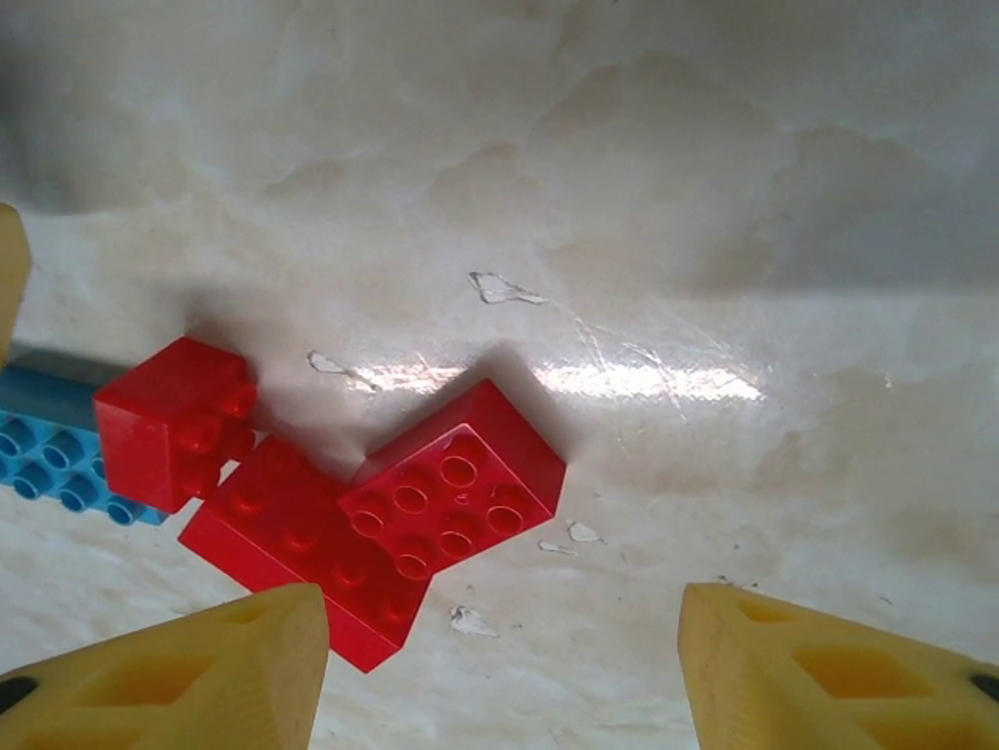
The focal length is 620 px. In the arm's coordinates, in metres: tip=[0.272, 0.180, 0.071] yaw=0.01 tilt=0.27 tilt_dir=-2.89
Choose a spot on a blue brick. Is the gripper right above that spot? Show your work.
Blue brick: at (50, 444)
Spot straight below the gripper: (571, 401)
Gap right in the picture ≈ -0.137 m
Gap up in the picture ≈ -0.021 m
Picture right, in the arm's axes = (cos(yaw), sin(yaw)) = (cos(0.01), sin(0.01)) = (1.000, 0.010)
Picture up, in the arm's axes = (-sin(yaw), cos(yaw)) = (-0.010, 1.000)
Move = gap right * picture right + gap up * picture up = -0.137 * (1.000, 0.010) + (-0.021) * (-0.010, 1.000) = (-0.137, -0.022) m
New position = tip + move = (0.272, 0.180) + (-0.137, -0.022) = (0.135, 0.158) m
Length of the move = sqrt((-0.137)^2 + (-0.022)^2) = 0.139 m
Lined up (within 0.02 m)? 0.139 >= 0.02, so no
